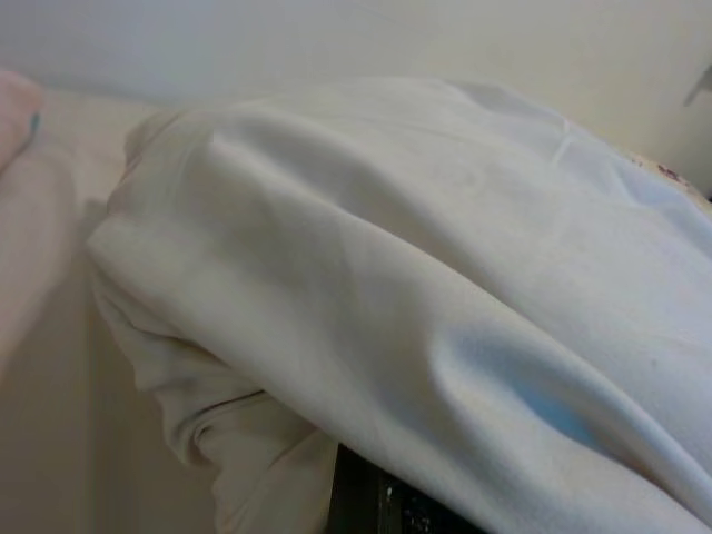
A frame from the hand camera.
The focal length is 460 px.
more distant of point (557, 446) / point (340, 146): Point (340, 146).
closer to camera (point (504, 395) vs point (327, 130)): Point (504, 395).
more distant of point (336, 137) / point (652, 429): Point (336, 137).
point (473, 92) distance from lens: 0.20 metres.
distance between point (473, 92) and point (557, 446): 0.17 metres.
